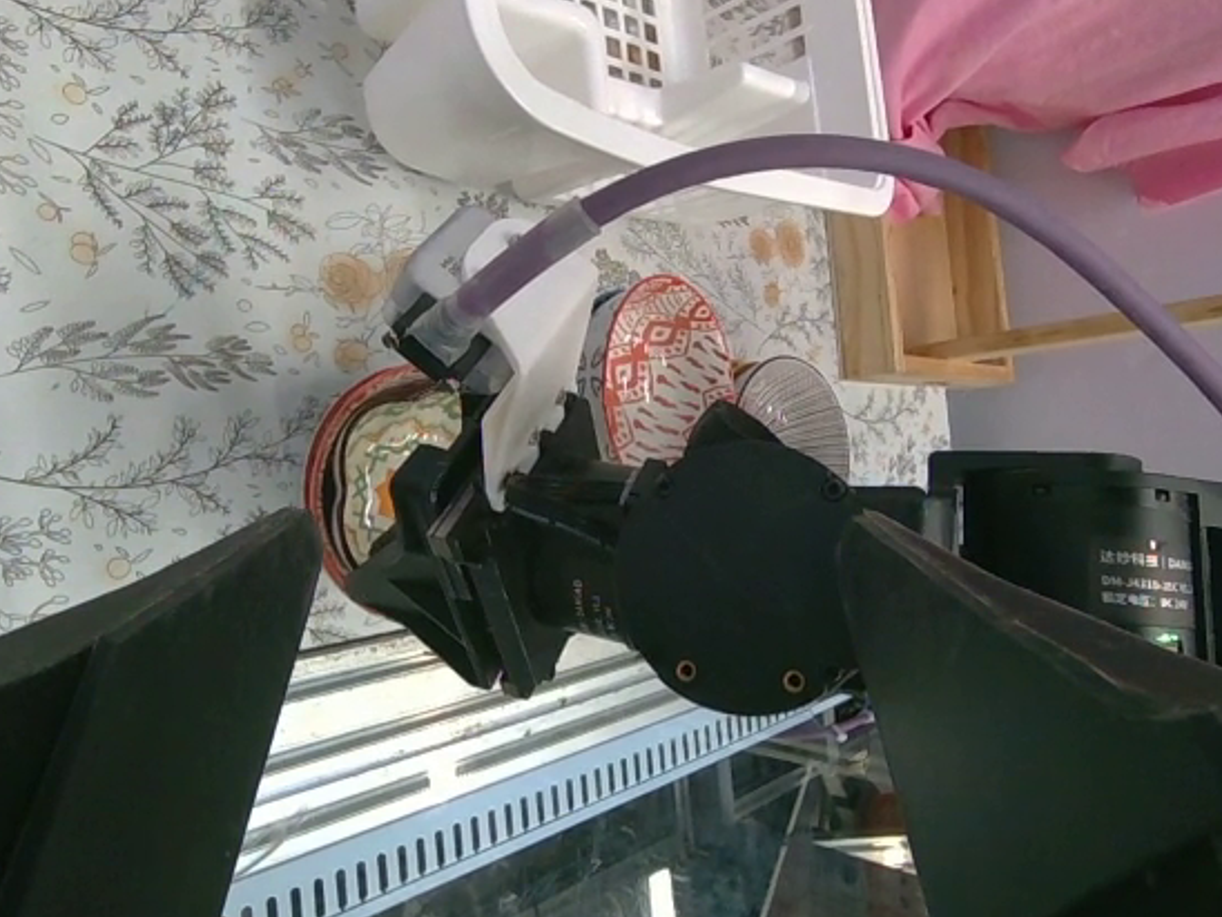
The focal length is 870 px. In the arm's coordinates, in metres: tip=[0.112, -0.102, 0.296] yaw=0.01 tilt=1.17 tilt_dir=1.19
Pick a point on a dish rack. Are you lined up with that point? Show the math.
Dish rack: at (587, 23)
Spot straight below the gripper: (126, 530)
Gap right in the image: about 0.162 m
Gap up in the image: about 0.248 m
Image right, in the arm's axes = (cos(yaw), sin(yaw)) = (cos(0.01), sin(0.01)) = (1.000, 0.010)
Image up, in the arm's axes = (-sin(yaw), cos(yaw)) = (-0.010, 1.000)
Move = gap right * image right + gap up * image up = 0.162 * (1.000, 0.010) + 0.248 * (-0.010, 1.000) = (0.160, 0.250) m
New position = tip + move = (0.112, -0.102) + (0.160, 0.250) = (0.272, 0.148) m
Length of the move = sqrt(0.160^2 + 0.250^2) = 0.297 m
Lined up (within 0.02 m)? 0.297 >= 0.02, so no
